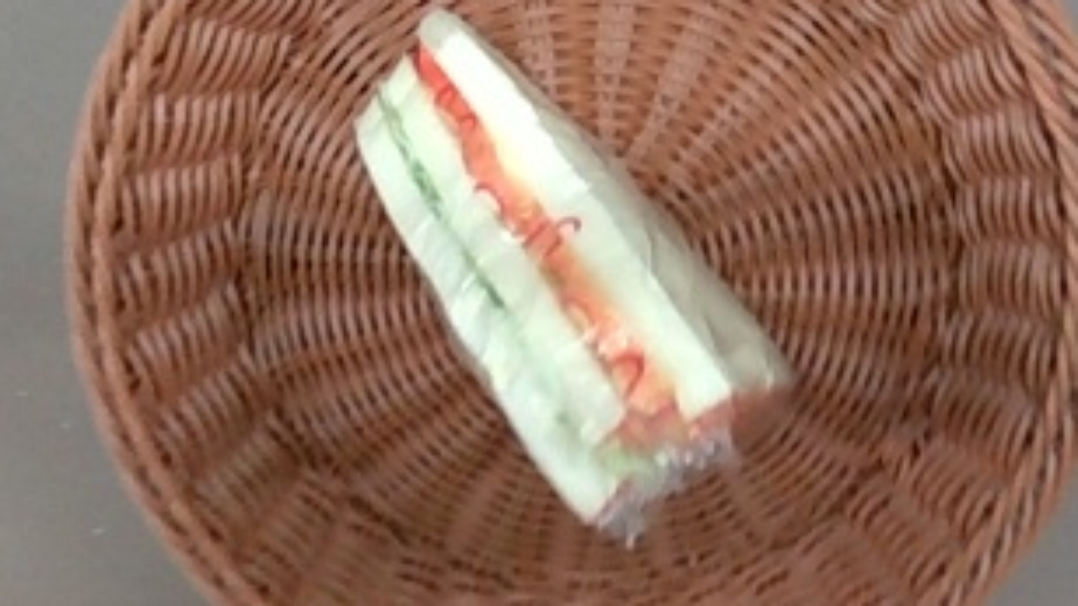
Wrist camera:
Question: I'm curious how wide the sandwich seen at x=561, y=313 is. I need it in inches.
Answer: About 2.3 inches

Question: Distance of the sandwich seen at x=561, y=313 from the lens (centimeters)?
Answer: About 32.5 centimeters

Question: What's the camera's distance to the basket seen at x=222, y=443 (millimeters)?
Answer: About 416 millimeters

